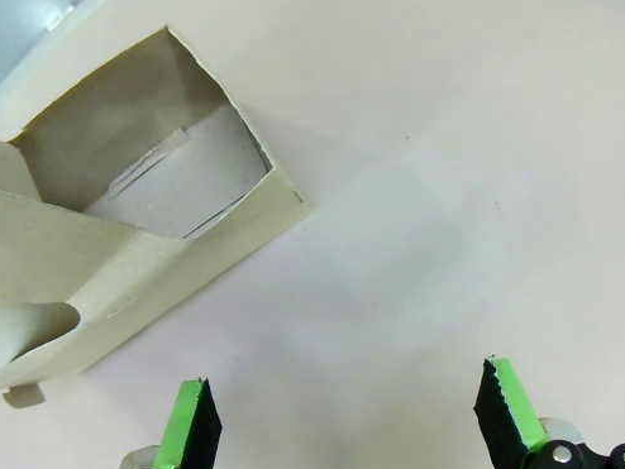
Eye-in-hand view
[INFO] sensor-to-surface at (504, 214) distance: 23 cm
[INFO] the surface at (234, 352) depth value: 24 cm
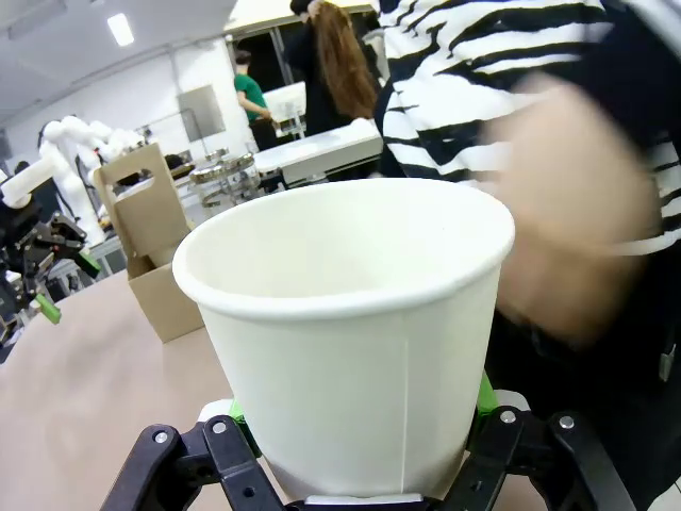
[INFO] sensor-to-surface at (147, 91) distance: 523 cm
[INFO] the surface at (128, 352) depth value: 44 cm
